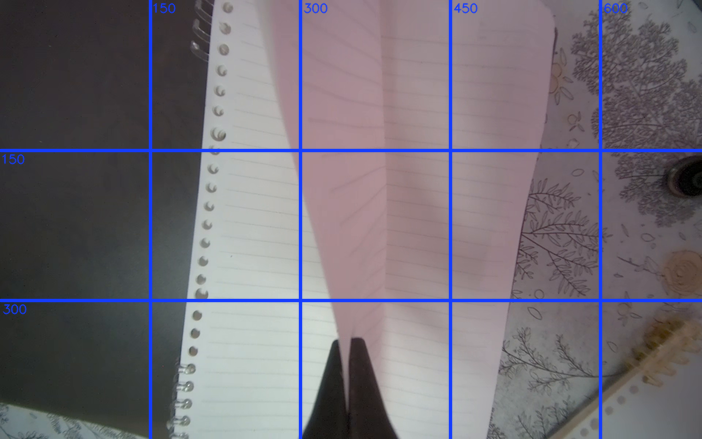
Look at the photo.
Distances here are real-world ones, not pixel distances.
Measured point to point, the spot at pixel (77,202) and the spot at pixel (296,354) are 13.8 cm apart.
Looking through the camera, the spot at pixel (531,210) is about 14.2 cm away.
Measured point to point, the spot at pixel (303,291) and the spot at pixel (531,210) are 13.7 cm apart.
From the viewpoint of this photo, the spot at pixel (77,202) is 12.9 cm away.
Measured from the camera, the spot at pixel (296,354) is 13.9 cm away.
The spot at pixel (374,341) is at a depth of 13.9 cm.
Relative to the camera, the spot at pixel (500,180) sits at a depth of 13.8 cm.
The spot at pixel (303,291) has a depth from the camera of 13.9 cm.
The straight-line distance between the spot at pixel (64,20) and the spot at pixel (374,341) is 22.2 cm.
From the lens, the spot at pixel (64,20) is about 12.2 cm away.
